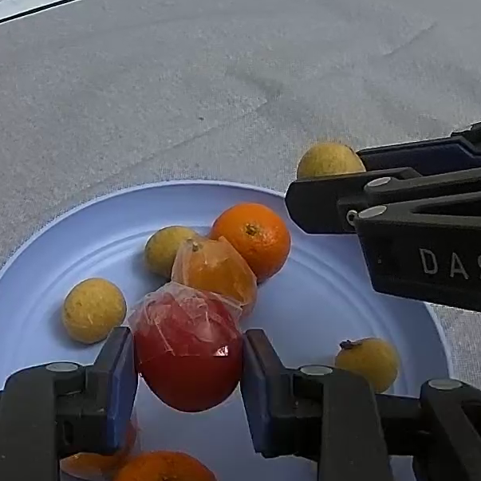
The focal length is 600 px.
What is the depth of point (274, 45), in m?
0.456
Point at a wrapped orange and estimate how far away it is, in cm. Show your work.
Pixel: (212, 270)
Edge pixels: (177, 252), (256, 282)
Size in pixels = √((256 − 177)² + (282 − 252)²) = 85 px
Actual size ≈ 3.6 cm
Depth = focal length × actual size / size in pixels = 600 × 3.6 / 85 = 25.4 cm
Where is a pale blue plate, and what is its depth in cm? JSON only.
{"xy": [17, 305], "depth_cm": 24.9}
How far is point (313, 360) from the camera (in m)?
0.255
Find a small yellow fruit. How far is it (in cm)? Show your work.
Pixel: (171, 247)
Edge pixels: (150, 271), (181, 225)
Size in pixels = √((181 − 150)² + (271 − 225)²) = 55 px
Actual size ≈ 2.6 cm
Depth = focal length × actual size / size in pixels = 600 × 2.6 / 55 = 28.4 cm
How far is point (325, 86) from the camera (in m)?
0.420
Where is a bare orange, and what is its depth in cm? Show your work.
Pixel: (250, 238)
Edge pixels: (226, 209), (283, 264)
Size in pixels = √((283 − 226)² + (264 − 209)²) = 79 px
Actual size ≈ 3.7 cm
Depth = focal length × actual size / size in pixels = 600 × 3.7 / 79 = 28.1 cm
